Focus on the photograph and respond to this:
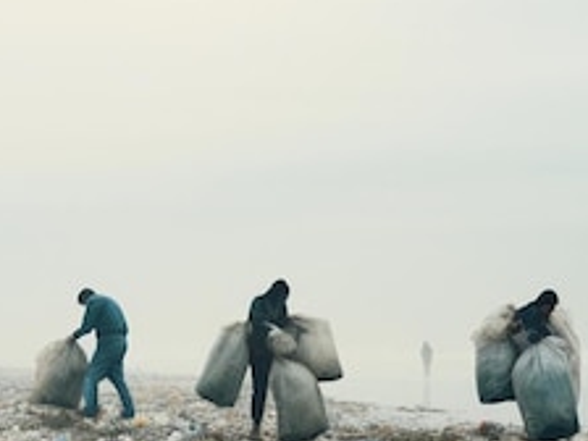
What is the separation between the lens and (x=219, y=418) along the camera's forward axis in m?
21.3

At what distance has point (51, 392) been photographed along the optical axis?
1957 centimetres

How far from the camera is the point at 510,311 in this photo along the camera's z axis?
15.9 meters

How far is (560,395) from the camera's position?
1533cm

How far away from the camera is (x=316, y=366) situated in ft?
53.1

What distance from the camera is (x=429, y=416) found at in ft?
80.3
